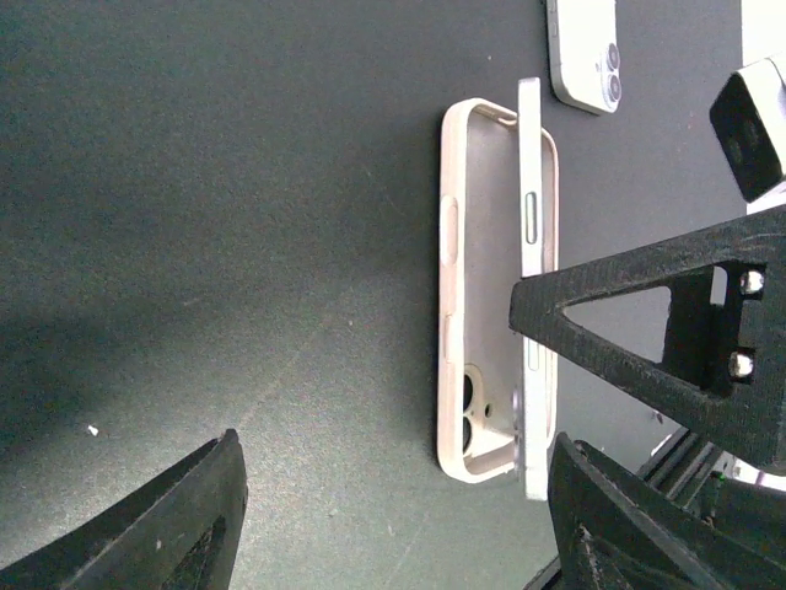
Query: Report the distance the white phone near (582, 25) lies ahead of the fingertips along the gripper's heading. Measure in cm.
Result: Still 22.5 cm.
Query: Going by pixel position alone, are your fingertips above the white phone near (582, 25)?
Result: No.
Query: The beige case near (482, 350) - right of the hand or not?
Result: Yes
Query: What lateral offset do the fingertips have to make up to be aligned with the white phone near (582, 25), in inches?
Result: Approximately 3.8 in to the right.
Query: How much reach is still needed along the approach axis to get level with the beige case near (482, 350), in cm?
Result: I'd say 10.1 cm.
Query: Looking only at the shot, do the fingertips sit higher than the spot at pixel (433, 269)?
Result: No.
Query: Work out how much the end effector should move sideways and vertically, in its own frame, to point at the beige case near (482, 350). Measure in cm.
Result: Shift 3.4 cm to the right and 3.5 cm down.
